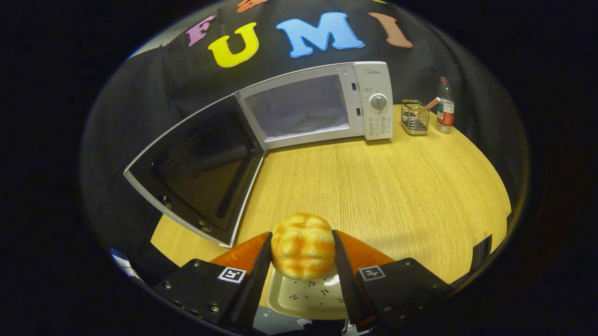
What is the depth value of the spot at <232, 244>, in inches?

It's roughly 9.2 in from the lens.

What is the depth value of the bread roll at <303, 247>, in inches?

It's roughly 4.4 in from the lens.

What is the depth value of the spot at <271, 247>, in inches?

It's roughly 4.7 in from the lens.

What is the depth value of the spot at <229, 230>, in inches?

It's roughly 9.5 in from the lens.

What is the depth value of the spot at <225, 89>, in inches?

It's roughly 24.7 in from the lens.

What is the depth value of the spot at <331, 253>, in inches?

It's roughly 4.4 in from the lens.

